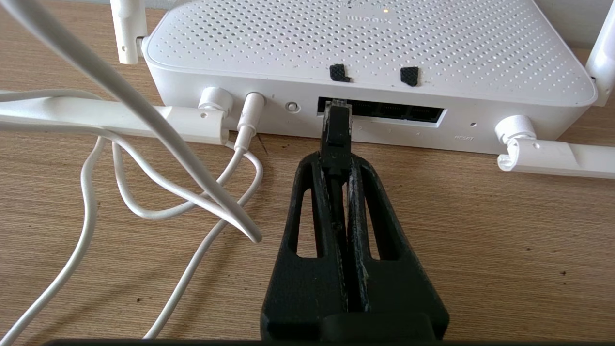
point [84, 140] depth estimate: 5.6 in
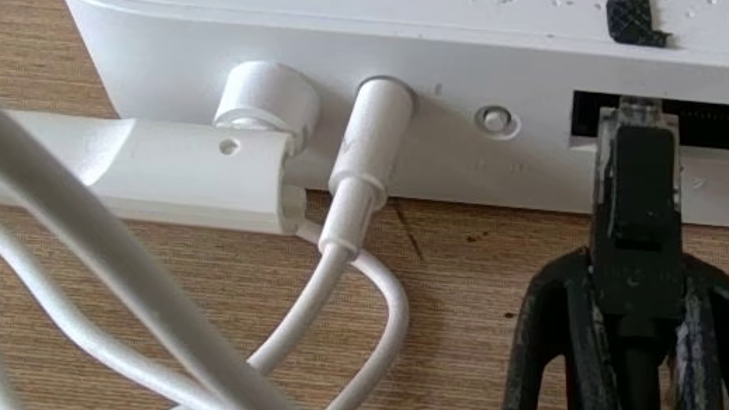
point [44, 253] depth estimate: 5.8 in
